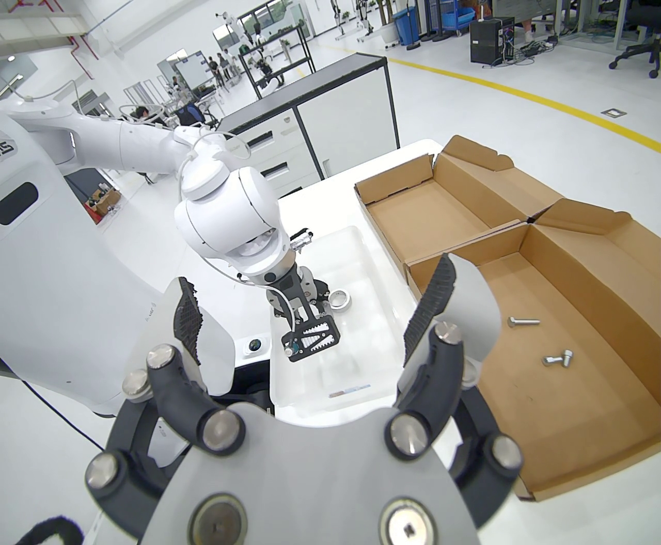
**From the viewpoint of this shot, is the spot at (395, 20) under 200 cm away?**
No.

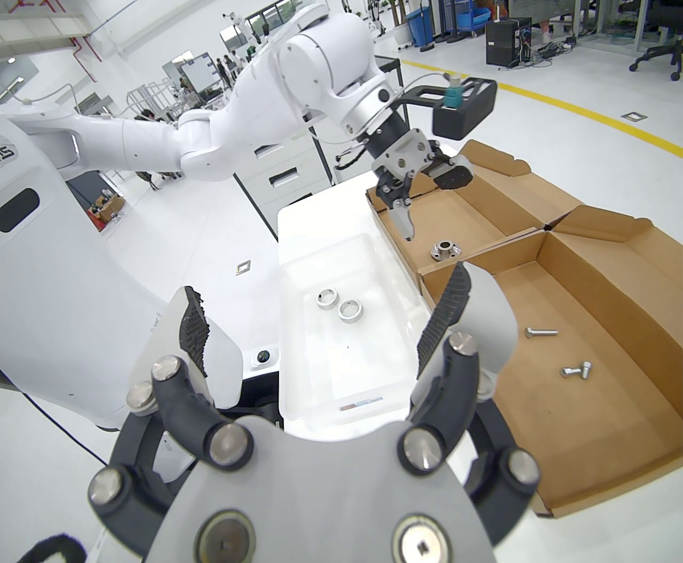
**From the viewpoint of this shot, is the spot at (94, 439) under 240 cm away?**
Yes.

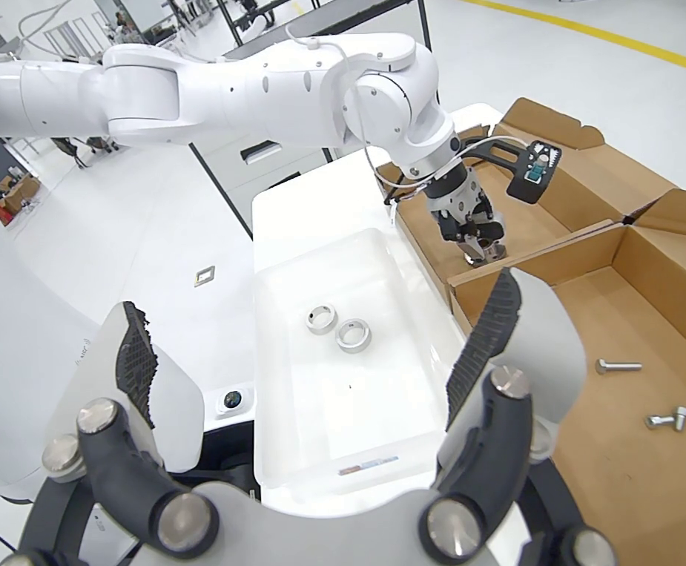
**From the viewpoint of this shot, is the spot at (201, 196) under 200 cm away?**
No.

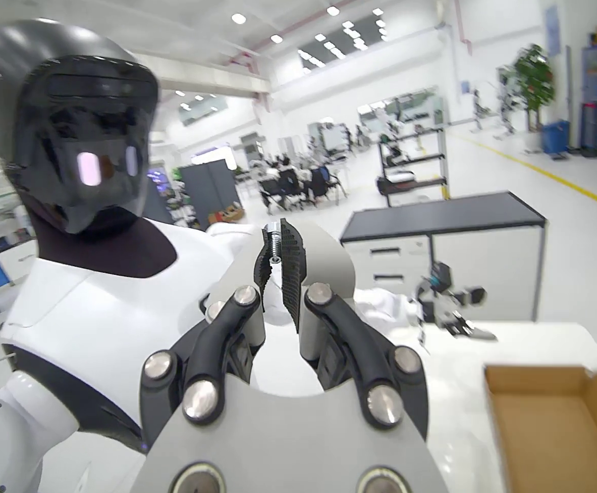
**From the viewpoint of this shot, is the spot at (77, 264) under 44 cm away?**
Yes.

